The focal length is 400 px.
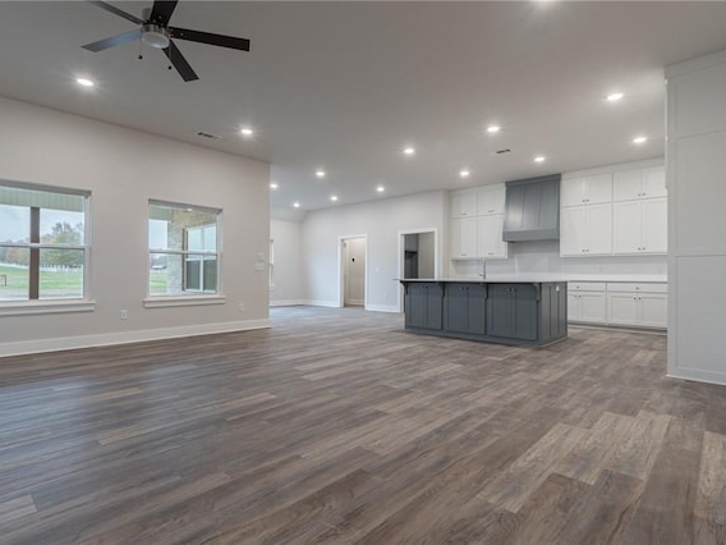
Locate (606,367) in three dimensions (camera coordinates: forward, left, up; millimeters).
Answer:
(4284, -2601, -1020)

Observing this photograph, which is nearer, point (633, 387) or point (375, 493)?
point (375, 493)

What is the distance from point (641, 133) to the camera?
227 inches

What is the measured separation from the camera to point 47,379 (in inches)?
143

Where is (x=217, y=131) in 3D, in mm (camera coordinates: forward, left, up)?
(5628, 2083, 2023)

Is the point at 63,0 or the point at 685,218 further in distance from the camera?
the point at 685,218

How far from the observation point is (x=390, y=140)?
6069 millimetres

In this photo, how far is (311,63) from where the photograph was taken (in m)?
3.82

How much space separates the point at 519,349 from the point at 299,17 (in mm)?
4476

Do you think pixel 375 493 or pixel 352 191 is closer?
pixel 375 493

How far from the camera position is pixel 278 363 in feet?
14.2

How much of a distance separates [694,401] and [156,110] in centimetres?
629

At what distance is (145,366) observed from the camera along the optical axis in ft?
13.6

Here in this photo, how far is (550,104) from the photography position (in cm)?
476

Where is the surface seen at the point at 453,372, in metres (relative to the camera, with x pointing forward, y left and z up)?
(4.00, -0.90, -1.01)

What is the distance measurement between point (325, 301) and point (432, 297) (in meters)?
5.84

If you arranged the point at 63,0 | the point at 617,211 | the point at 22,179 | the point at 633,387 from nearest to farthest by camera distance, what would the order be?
1. the point at 63,0
2. the point at 633,387
3. the point at 22,179
4. the point at 617,211

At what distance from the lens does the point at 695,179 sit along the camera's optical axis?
12.1 feet

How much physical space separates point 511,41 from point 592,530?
3.57 metres

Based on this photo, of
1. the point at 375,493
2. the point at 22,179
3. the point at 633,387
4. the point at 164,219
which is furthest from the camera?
the point at 164,219

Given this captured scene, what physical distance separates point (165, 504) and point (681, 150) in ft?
15.9

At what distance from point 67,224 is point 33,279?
31.4 inches

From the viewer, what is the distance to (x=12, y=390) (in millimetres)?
3271
